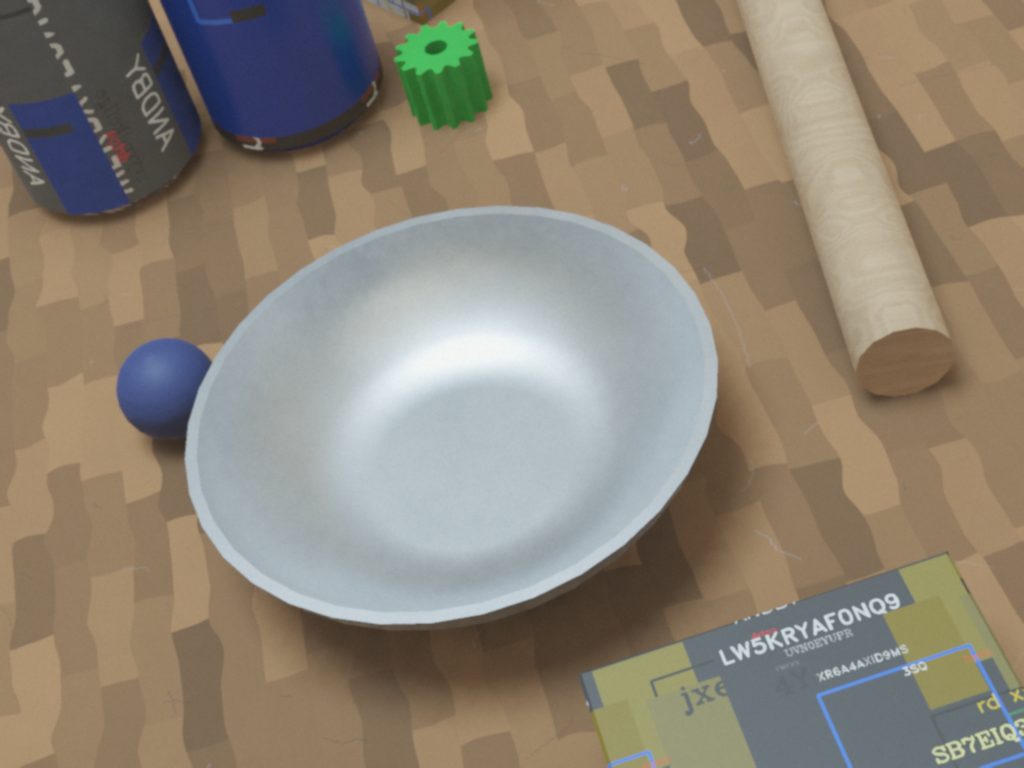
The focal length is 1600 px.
Which is at less depth: the point at (163, 20) or the bowl at (452, 418)?
It's the bowl at (452, 418).
Depth of the gear at (443, 75) from the viewer?
It's 503 millimeters away.
Depth reading at the ball at (161, 386)?
Approximately 431 millimeters.
